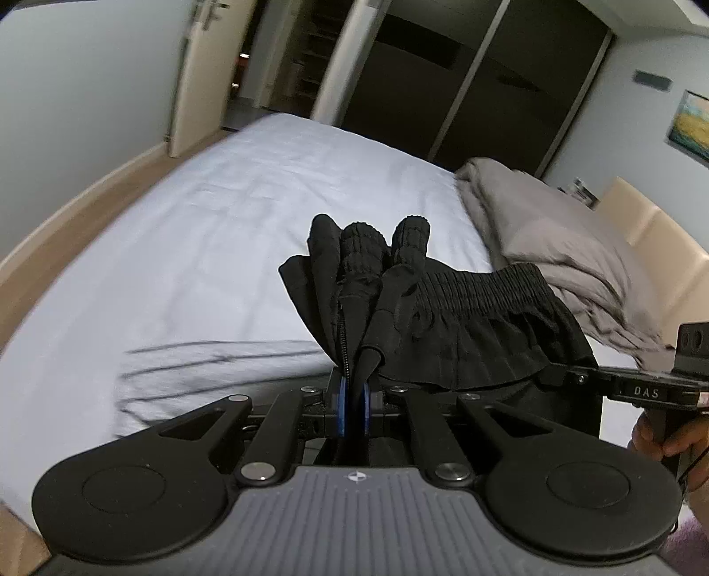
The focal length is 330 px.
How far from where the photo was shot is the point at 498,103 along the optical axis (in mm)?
2058

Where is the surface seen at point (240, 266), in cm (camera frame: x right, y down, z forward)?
(-20.3, -5.2, 54.7)

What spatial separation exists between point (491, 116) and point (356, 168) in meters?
1.746

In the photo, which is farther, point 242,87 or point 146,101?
point 242,87

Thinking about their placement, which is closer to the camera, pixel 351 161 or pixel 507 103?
pixel 351 161

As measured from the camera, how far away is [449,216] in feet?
3.564

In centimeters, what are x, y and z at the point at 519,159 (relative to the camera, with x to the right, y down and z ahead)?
(133.6, -114.2, 233.8)

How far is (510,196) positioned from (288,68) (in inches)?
137.24

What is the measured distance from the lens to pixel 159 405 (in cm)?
24.4

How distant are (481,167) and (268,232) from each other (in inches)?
41.33

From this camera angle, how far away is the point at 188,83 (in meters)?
1.448

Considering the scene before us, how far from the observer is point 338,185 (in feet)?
3.090

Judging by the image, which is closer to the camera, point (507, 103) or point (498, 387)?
point (498, 387)

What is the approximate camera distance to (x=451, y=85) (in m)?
2.029

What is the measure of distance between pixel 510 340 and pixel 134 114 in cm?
185.9

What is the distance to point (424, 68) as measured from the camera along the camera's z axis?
6.468ft

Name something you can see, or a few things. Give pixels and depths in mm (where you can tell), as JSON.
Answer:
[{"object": "grey striped garment", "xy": [213, 363], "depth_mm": 290}, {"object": "white bed", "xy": [222, 248], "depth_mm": 565}, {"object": "beige headboard", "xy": [656, 235]}, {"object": "folded taupe duvet", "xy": [545, 239], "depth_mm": 847}]

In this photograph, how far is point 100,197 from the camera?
1210 millimetres
